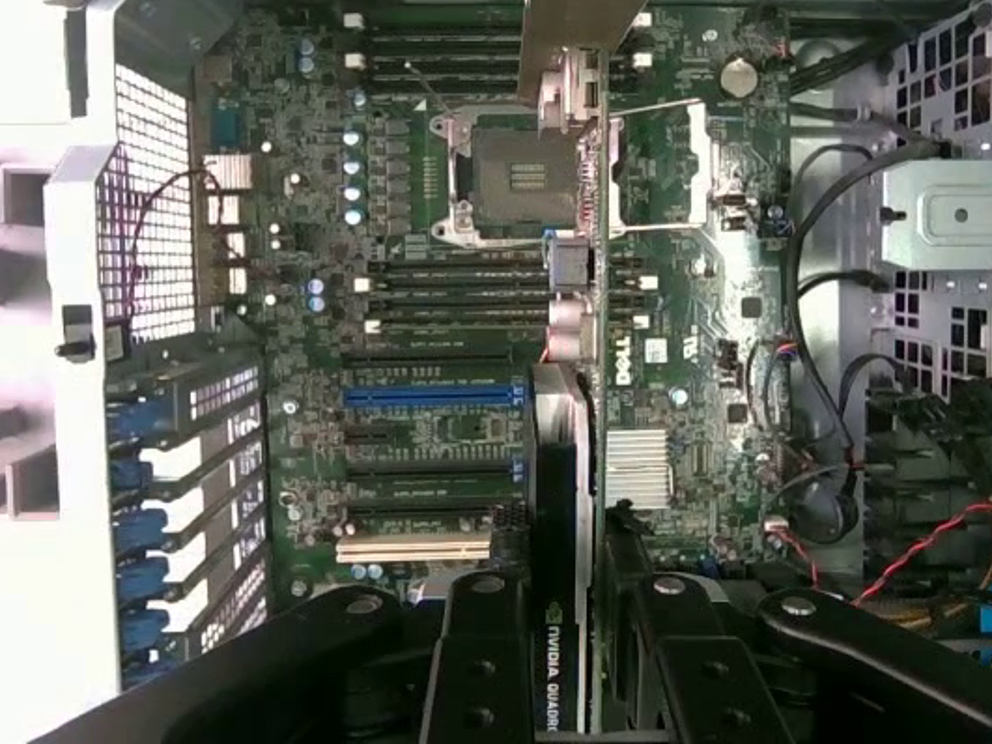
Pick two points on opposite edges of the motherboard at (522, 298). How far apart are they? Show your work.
Physical size ≈ 29.2 cm
Endpoints: (230, 309), (777, 290)
Apparent size = √((777 − 230)² + (309 − 290)²) = 547 px
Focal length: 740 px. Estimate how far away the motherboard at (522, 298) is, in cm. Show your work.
Distance = focal length × physical size ÷ apparent size = 740 × 29.2 ÷ 547 = 39.5 cm
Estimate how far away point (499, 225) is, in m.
0.393
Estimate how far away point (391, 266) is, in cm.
38.8
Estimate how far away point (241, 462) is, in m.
0.362
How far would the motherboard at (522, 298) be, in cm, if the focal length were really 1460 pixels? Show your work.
Distance = focal length × physical size ÷ apparent size = 1460 × 29.2 ÷ 547 = 77.9 cm
